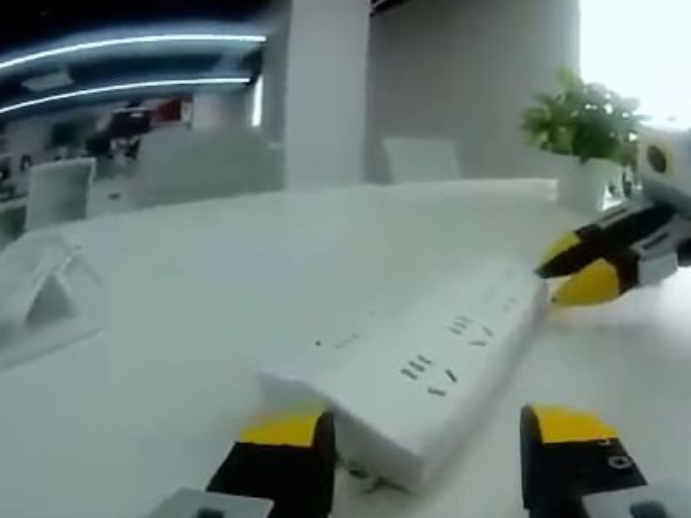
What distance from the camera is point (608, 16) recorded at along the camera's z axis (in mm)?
1305

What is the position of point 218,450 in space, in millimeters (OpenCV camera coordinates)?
(-61, 85, 140)

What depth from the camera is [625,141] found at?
61.9 cm

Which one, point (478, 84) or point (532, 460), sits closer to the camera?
point (532, 460)

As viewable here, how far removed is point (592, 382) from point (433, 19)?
9.720 feet

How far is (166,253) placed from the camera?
43.7 centimetres

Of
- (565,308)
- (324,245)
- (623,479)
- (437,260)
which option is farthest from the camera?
(324,245)

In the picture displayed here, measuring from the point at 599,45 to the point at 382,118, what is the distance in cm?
198.9

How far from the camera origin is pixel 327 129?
2420 mm

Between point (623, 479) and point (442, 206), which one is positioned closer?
point (623, 479)

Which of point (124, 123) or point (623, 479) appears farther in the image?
point (124, 123)

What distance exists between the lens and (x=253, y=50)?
3.709 metres

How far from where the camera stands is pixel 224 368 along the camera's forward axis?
20.4cm

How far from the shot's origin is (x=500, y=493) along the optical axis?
109mm

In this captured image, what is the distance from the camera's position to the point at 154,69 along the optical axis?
342.0 centimetres

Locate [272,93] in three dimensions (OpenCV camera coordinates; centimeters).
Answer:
(-57.1, -117.3, 239.9)

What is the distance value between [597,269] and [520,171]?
7.170ft

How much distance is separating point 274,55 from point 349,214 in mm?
2205

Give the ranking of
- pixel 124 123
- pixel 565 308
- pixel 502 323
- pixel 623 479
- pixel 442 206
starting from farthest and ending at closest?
1. pixel 124 123
2. pixel 442 206
3. pixel 565 308
4. pixel 502 323
5. pixel 623 479

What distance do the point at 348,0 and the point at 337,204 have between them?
2.193m

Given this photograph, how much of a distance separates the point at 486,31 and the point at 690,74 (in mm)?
1397

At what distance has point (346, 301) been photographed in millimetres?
295

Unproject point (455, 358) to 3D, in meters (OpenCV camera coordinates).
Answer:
(0.050, 0.047, 0.158)
